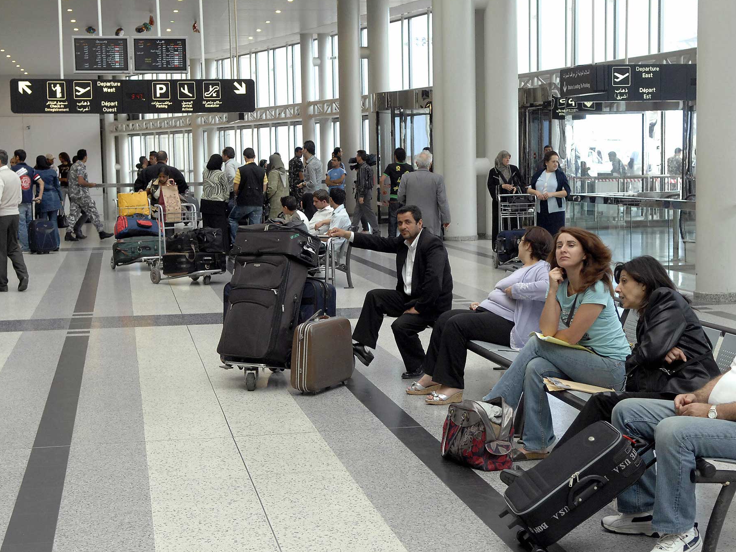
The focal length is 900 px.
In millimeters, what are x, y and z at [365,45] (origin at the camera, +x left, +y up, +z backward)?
(97, 8367, -32723)

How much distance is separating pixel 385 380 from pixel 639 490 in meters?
2.85

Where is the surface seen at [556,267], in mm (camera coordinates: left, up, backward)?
(-954, 42, -4581)

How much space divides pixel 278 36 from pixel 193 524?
30.3 metres

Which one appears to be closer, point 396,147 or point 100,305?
point 100,305

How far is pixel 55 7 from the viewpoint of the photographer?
2378cm

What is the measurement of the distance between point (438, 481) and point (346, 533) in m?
0.78

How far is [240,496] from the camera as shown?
4.05 m

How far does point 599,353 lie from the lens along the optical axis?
457cm

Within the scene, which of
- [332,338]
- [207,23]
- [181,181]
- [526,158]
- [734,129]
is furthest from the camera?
[207,23]

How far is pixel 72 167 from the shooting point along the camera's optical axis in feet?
60.9

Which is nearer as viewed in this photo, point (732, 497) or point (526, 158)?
point (732, 497)

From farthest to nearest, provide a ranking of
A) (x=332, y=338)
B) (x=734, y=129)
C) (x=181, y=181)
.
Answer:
(x=181, y=181) → (x=734, y=129) → (x=332, y=338)

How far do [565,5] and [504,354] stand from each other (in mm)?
18153

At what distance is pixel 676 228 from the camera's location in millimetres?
10025

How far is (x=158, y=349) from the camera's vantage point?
24.7 feet

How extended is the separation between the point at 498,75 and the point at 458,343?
12175mm

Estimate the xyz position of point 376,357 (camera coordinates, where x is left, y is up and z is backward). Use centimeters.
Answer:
(-7, -65, -715)

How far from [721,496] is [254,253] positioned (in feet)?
12.1

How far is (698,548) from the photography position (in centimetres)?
334

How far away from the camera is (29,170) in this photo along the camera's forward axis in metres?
16.1

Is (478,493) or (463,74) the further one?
(463,74)

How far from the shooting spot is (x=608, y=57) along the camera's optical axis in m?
20.8
